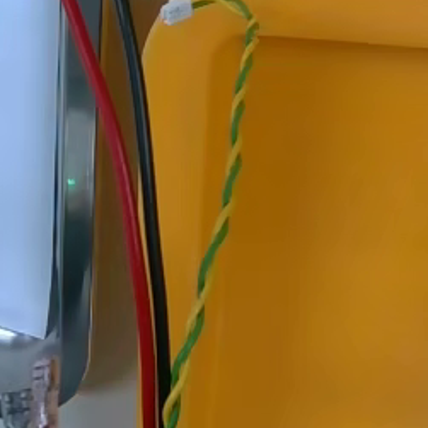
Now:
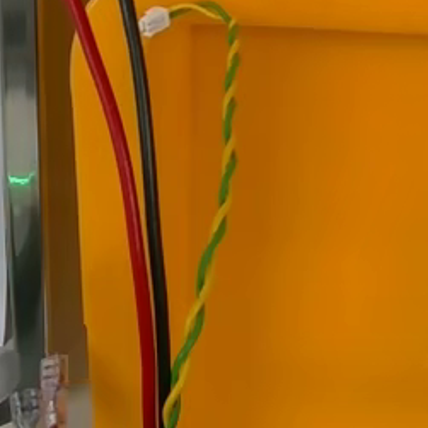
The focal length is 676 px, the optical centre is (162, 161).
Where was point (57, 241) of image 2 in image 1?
[101, 240]
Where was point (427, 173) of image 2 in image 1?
out of view
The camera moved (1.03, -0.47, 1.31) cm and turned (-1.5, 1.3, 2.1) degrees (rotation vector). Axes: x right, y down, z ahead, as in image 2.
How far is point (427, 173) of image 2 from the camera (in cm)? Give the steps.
Match in image 1: out of view, so can't triangulate
Depth ≈ 21.2 cm
